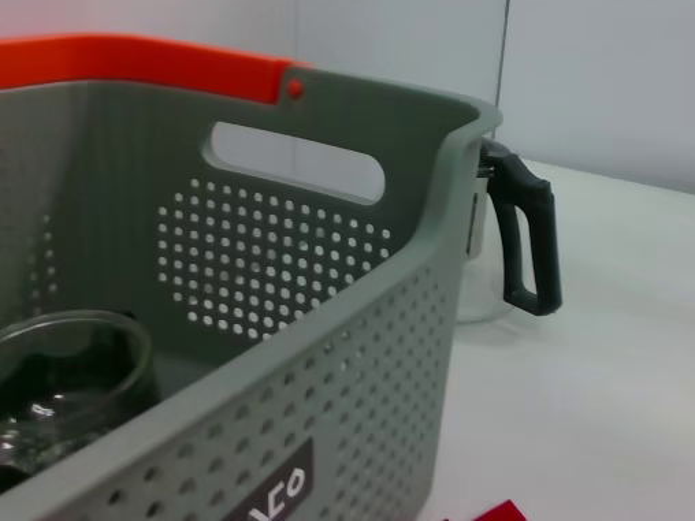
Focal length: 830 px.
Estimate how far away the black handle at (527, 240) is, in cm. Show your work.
True span ≈ 10.9 cm
Opposite edges: (513, 153), (539, 315)
Apparent span = √((539 − 513)² + (315 − 153)²) = 164 px
Depth = focal length × true span / apparent span = 830 × 10.9 / 164 = 55.2 cm
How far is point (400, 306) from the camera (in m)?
0.302
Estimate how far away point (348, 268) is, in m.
0.427
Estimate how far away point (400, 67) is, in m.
0.783
